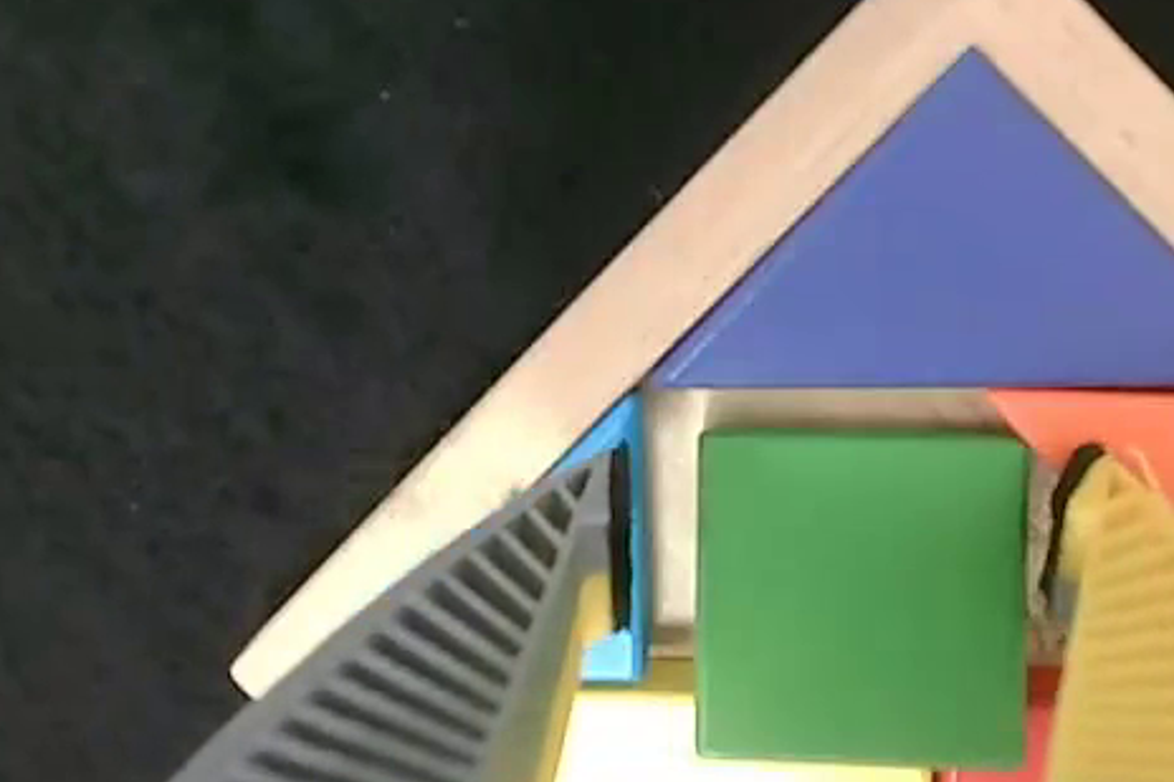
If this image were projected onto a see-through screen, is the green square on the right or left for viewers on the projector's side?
right

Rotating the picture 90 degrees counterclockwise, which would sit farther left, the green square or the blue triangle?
the blue triangle

